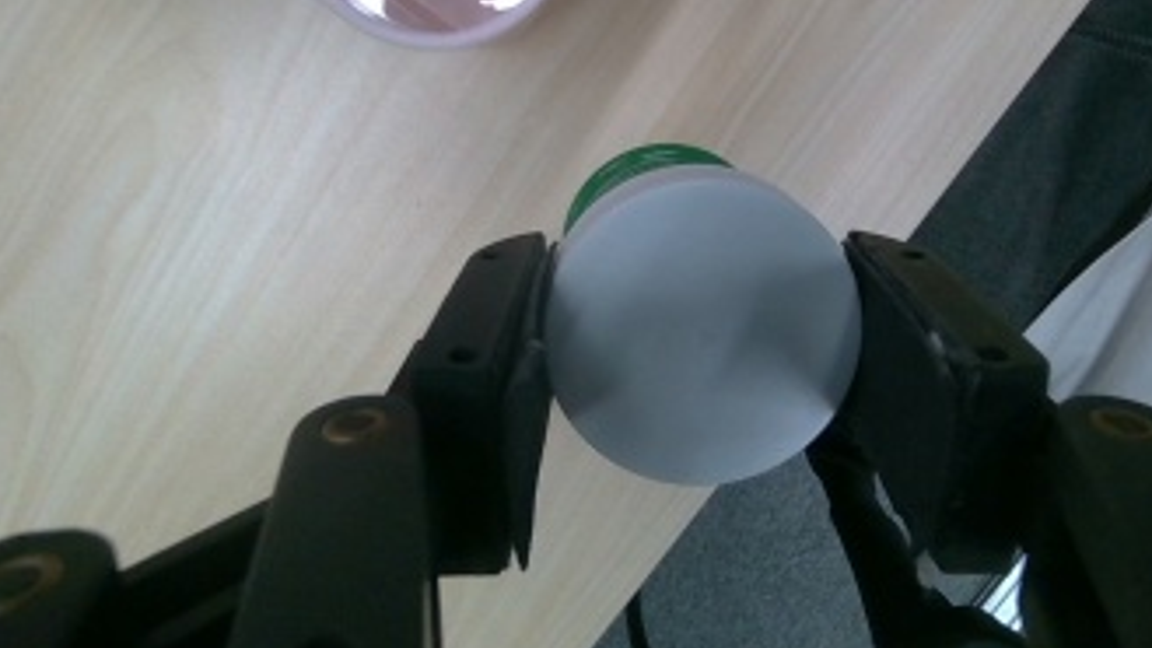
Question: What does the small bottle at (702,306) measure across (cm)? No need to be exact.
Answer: 4cm

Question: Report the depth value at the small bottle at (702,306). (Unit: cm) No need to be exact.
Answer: 9cm

